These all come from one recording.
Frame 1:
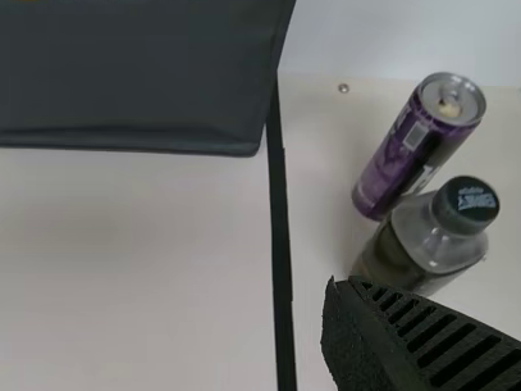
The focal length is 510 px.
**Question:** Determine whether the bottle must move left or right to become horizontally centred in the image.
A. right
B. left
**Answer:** B.

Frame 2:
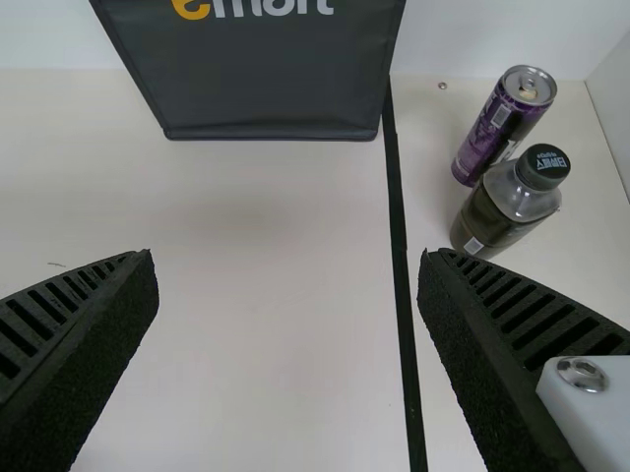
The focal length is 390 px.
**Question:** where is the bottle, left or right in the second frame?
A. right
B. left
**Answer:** A.

